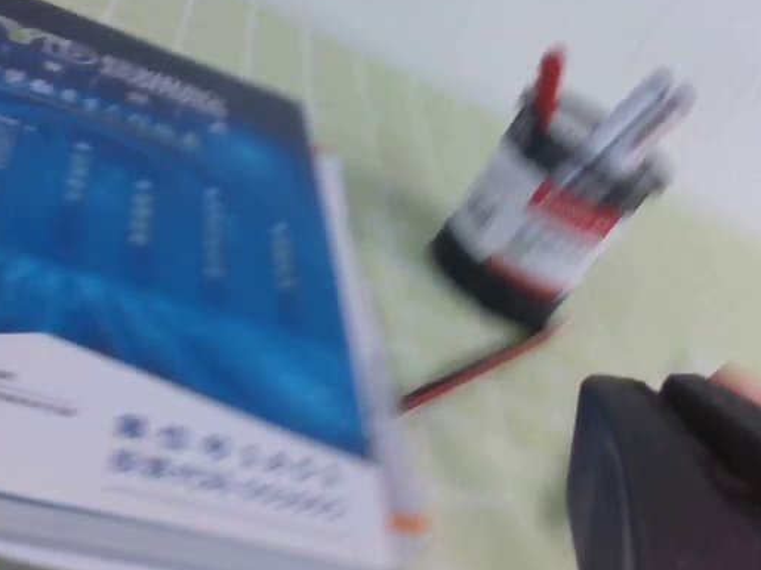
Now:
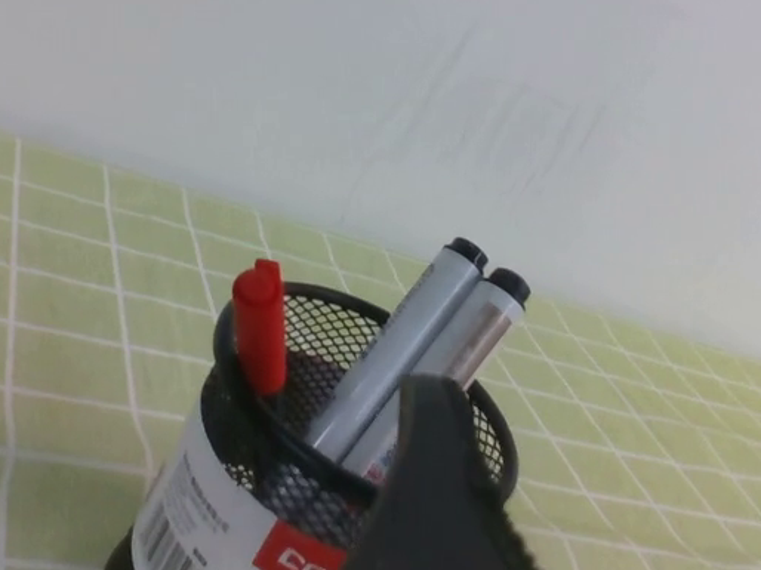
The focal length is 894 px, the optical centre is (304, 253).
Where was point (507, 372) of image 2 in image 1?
[673, 245]
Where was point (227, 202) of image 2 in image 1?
[480, 111]
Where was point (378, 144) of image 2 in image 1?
[596, 80]
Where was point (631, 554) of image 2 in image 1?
[744, 346]
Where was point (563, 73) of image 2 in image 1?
[745, 40]
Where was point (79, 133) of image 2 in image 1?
[390, 52]
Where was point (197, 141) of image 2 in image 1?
[467, 65]
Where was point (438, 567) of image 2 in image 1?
on the gripper
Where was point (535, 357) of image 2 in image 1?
[697, 245]
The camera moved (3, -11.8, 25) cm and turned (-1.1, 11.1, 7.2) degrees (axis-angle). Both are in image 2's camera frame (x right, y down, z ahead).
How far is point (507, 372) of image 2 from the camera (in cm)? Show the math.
Same point in image 1: (673, 245)
Lens distortion: small
Without the rotation = (673, 245) rotated by (1.1, -11.1, -7.2) degrees = (479, 196)
Parallax in y = 196 - 372 = -176 px
Pixels from centre = 196 - 253 = -57 px
Depth = (focal length * move down - pixels from centre * move ahead) / parallax = (894 * (-11.8) - (-57) * 25) / (-176) = (-10549.2 - (-1425)) / (-176) = -9124.2 / (-176) = 51.8 cm
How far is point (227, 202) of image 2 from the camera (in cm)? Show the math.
Same point in image 1: (480, 111)
Lens distortion: small
Without the rotation = (480, 111) rotated by (1.1, -11.1, -7.2) degrees = (285, 86)
Parallax in y = 86 - 202 = -116 px
Pixels from centre = 86 - 253 = -167 px
Depth = (focal length * move down - pixels from centre * move ahead) / parallax = (894 * (-11.8) - (-167) * 25) / (-116) = (-10549.2 - (-4175)) / (-116) = -6374.2 / (-116) = 54.9 cm
